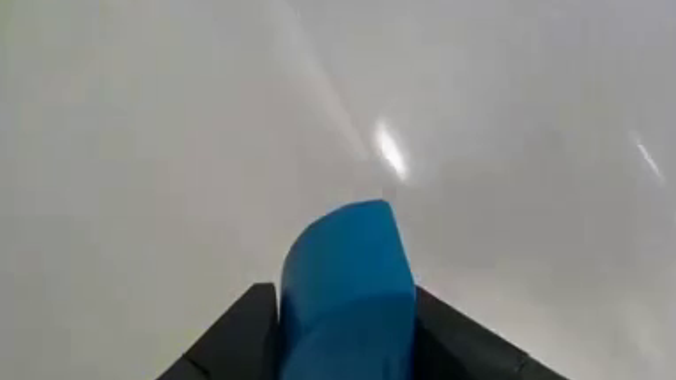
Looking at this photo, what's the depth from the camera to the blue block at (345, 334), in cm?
8.9 cm.
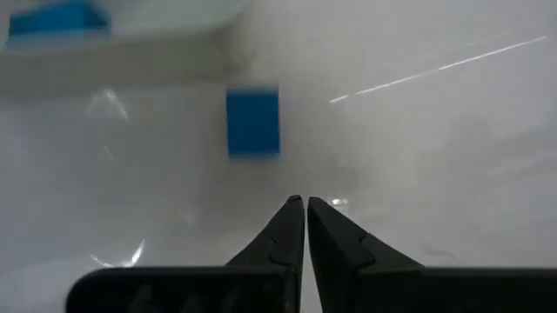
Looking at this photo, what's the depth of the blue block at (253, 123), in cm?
15.5 cm.
